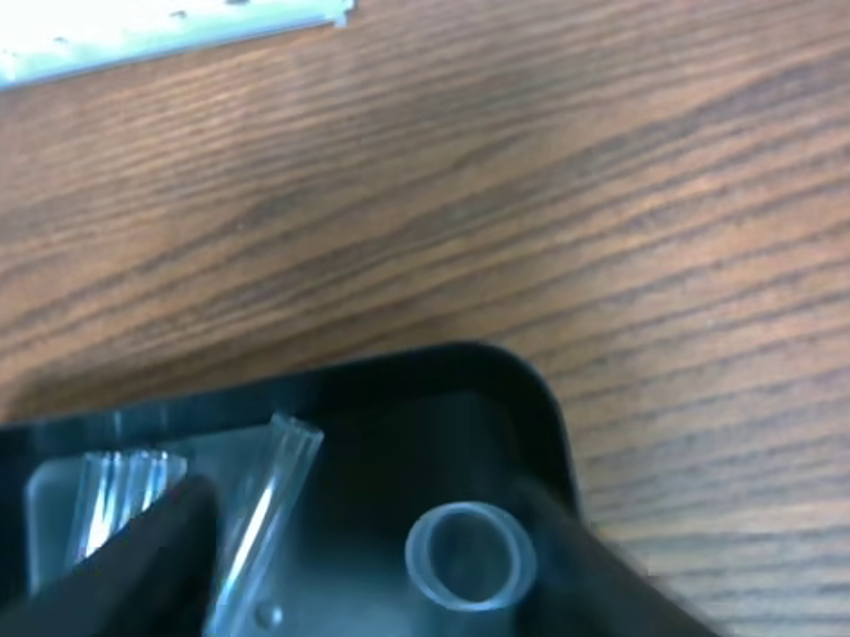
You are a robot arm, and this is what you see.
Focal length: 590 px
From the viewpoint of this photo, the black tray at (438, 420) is 6.9 inches away.
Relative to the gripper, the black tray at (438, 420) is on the right.
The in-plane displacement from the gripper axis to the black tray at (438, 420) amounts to 0.9 inches to the right and 1.3 inches down.
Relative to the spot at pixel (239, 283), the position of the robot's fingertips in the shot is lower.
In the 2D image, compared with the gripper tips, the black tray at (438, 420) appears higher.
